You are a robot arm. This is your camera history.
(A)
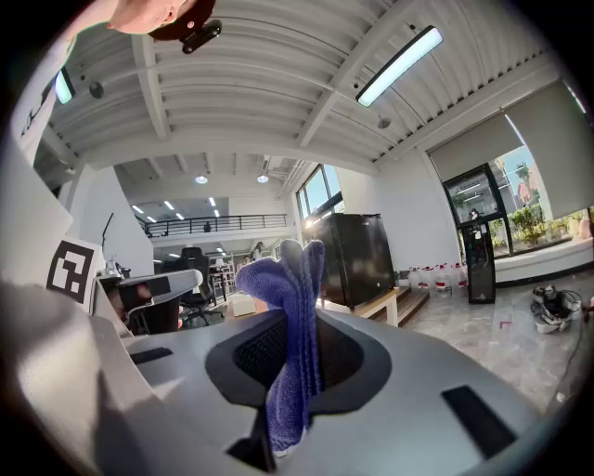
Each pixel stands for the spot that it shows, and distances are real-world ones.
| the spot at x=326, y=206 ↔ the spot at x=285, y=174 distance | 3.1 m. |
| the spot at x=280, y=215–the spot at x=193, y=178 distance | 5.1 m. |
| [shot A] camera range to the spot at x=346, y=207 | 3.9 m. |
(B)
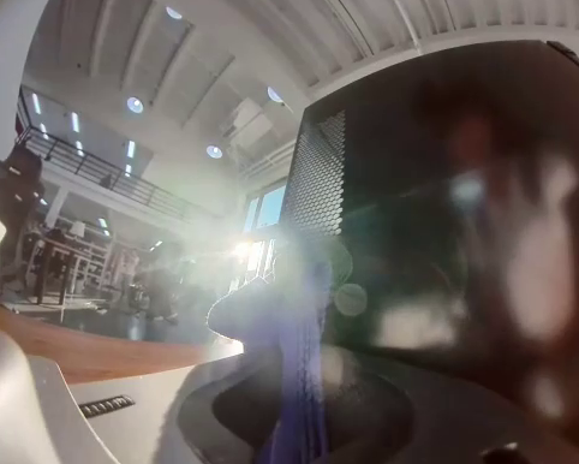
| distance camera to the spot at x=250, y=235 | 5.7 m. |
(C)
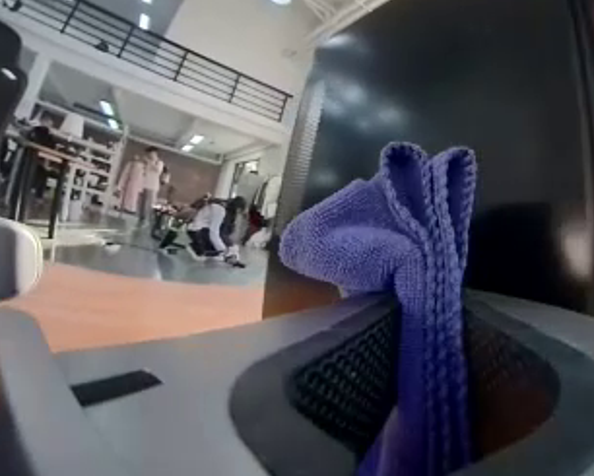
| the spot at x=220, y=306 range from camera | 0.8 m. |
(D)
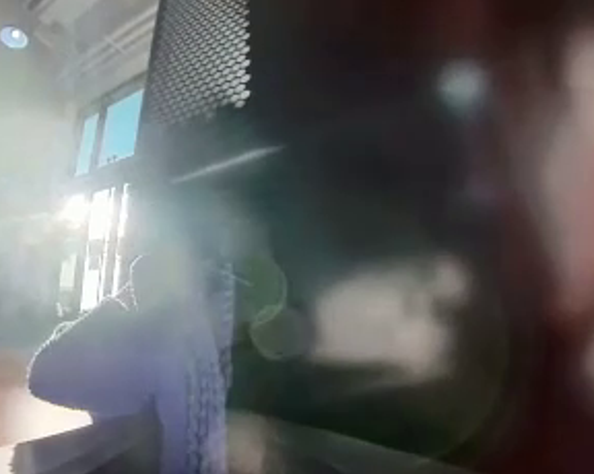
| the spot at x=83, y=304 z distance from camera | 4.0 m. |
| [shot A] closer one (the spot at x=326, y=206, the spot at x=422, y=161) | The spot at x=422, y=161. |
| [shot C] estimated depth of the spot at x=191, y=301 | 0.8 m. |
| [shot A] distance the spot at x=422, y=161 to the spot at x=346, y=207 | 2.3 m. |
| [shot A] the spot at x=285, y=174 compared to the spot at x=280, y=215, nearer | The spot at x=285, y=174. |
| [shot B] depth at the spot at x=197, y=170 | 6.2 m. |
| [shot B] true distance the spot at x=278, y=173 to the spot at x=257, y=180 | 0.9 m. |
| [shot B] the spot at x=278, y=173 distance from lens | 5.8 m. |
